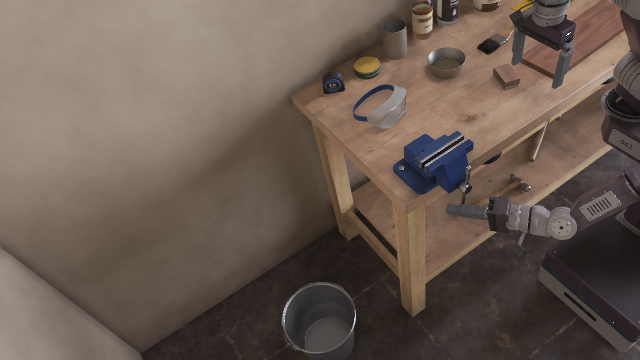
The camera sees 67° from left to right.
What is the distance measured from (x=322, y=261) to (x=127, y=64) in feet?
4.206

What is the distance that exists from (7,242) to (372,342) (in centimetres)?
134.2

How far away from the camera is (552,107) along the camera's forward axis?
1.418 m

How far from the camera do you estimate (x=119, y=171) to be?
1.478 metres

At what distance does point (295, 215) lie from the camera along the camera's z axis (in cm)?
211.0

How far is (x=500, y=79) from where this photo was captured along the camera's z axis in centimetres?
149.1

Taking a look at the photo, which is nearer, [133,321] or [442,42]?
[442,42]

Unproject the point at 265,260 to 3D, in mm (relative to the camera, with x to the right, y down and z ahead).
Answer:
(-248, 366, 2193)

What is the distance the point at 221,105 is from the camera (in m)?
1.538

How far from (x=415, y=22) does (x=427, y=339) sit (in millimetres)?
1216

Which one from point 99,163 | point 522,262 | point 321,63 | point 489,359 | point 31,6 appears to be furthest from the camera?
point 522,262

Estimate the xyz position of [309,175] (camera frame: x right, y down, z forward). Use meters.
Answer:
(-0.043, -0.019, 1.996)

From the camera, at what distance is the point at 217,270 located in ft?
6.704

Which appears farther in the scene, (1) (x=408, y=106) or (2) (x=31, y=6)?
(1) (x=408, y=106)

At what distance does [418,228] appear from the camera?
1.520 m

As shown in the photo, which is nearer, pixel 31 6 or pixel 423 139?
pixel 31 6

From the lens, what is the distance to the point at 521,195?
1.988m

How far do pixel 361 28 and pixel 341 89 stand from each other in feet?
0.784

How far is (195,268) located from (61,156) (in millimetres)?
775

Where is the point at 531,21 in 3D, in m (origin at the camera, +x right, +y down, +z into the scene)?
(0.465, -0.348, 1.061)

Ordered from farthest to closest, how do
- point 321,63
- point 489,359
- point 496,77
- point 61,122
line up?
point 489,359 > point 321,63 > point 496,77 > point 61,122

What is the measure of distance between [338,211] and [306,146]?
1.264 ft

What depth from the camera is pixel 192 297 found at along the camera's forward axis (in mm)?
2062
